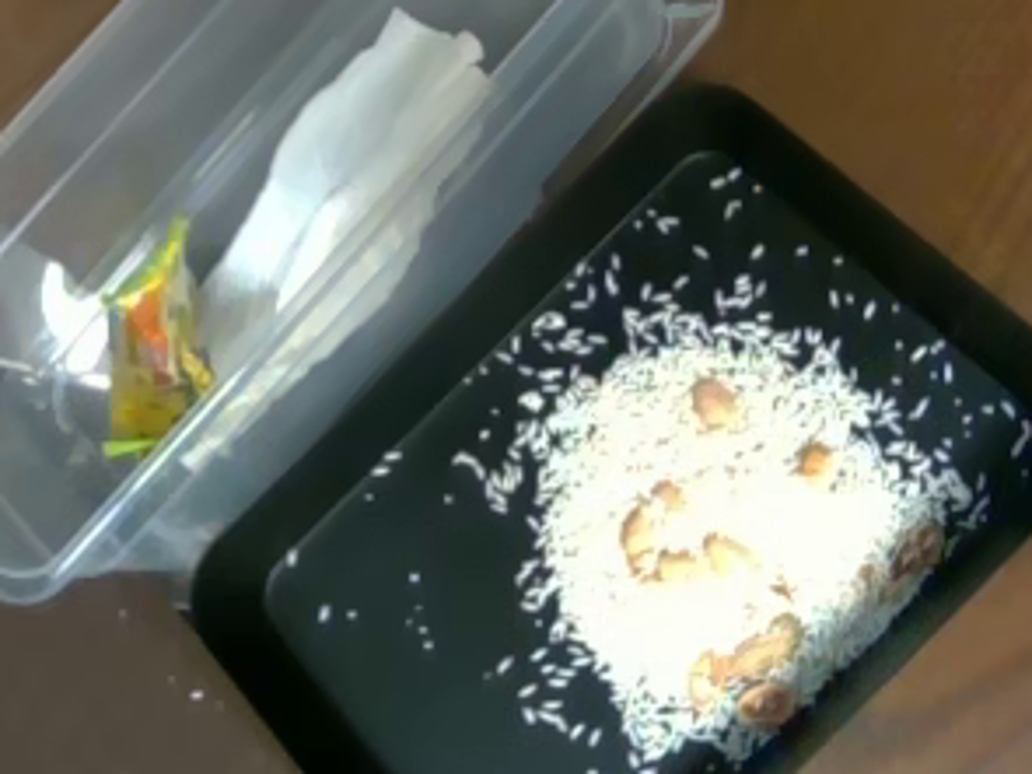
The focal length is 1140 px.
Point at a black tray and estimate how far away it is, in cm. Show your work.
Pixel: (376, 684)
Opposite edges: (432, 333), (833, 730)
Size in the image = sqrt((833 - 432)^2 + (730 - 333)^2) = 564 px
True size ≈ 19.7 cm
Depth = focal length * true size / size in the image = 1140 * 19.7 / 564 = 39.8 cm
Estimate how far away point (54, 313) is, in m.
0.455
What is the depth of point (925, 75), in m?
0.426
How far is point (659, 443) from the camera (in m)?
0.410
